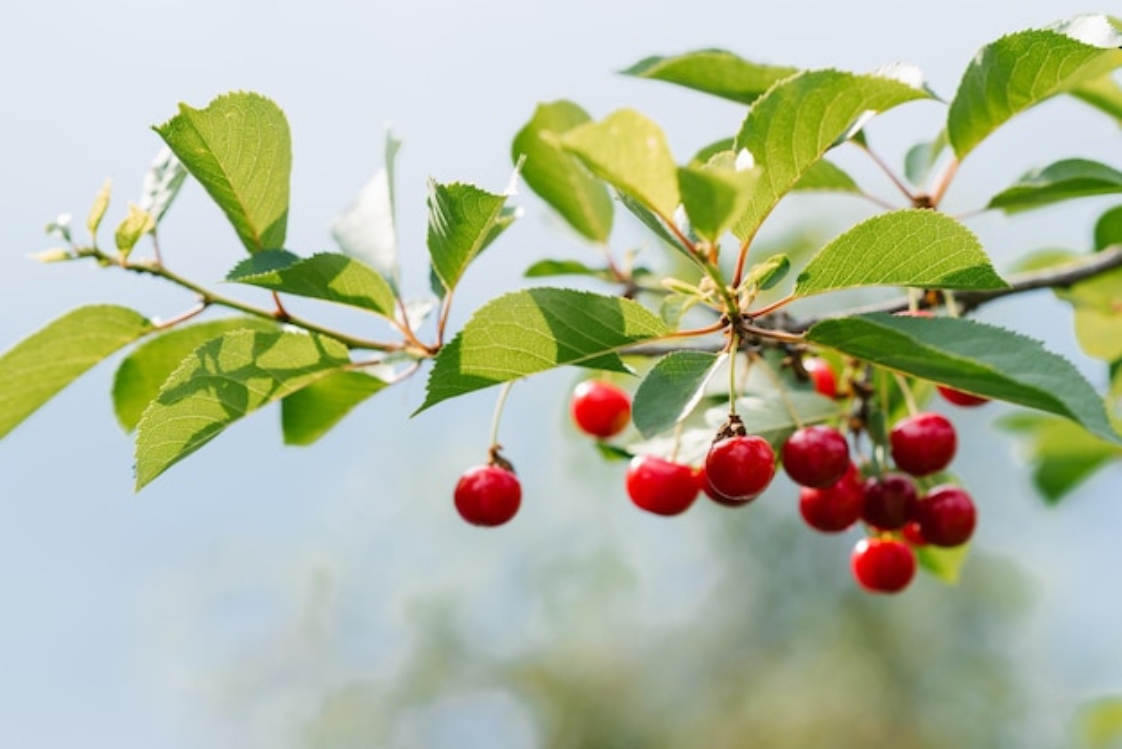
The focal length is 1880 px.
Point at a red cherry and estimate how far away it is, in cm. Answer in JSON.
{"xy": [660, 484], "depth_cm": 56.0}
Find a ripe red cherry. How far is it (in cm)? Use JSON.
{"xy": [923, 443], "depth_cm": 57.4}
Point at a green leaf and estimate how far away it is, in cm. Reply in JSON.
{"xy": [538, 339], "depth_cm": 47.8}
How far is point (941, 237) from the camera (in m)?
0.466
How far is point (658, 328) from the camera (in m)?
0.477
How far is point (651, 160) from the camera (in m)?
0.424
